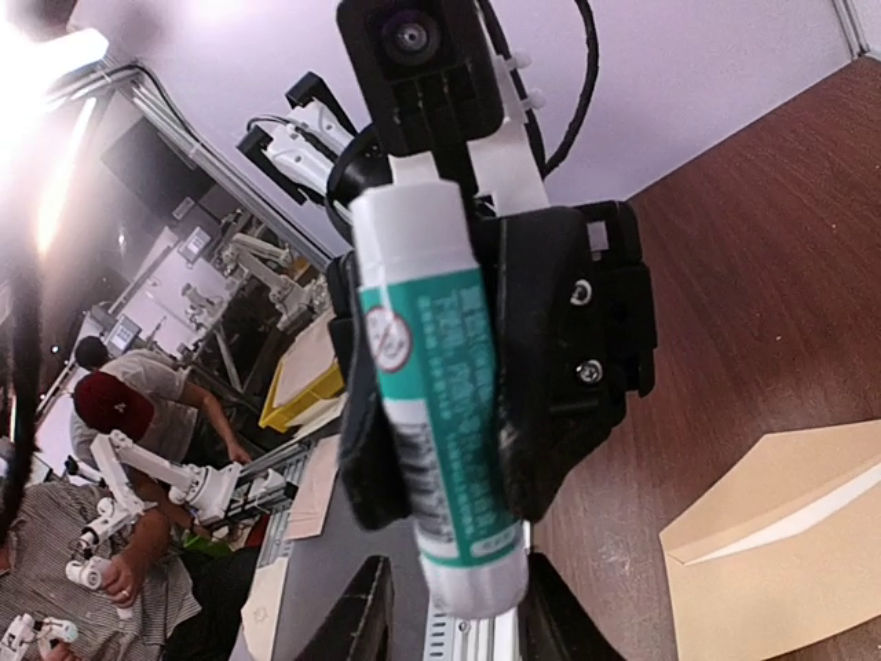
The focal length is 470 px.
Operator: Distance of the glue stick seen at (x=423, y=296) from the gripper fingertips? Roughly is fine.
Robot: About 7 cm straight-line.
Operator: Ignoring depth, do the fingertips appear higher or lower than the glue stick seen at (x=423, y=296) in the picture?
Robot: The fingertips are lower in the picture.
